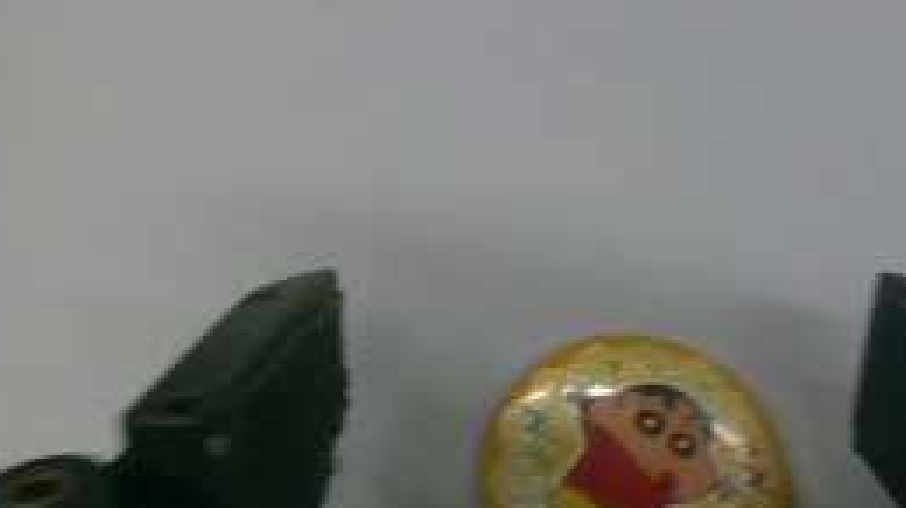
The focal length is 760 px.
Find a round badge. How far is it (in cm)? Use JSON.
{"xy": [634, 499], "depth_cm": 10.8}
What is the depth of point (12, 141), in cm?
15.0
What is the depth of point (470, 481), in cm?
11.5
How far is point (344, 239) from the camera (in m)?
0.14
